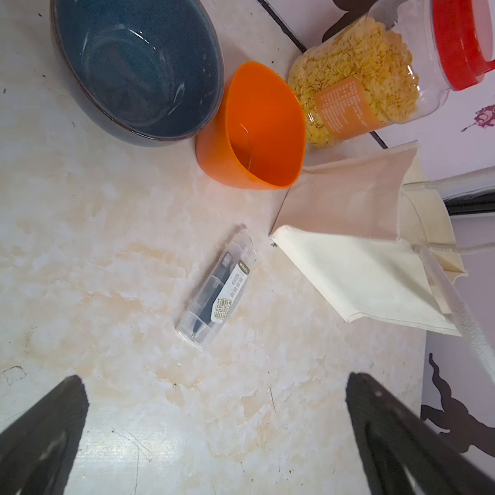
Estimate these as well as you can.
- With columns numbered from the right edge, is the column shift that would bring the canvas bag at (x=363, y=229) to the centre positive or negative?
= positive
- If this photo were cropped to just its right half, would most of the canvas bag at (x=363, y=229) survive the crop?
= yes
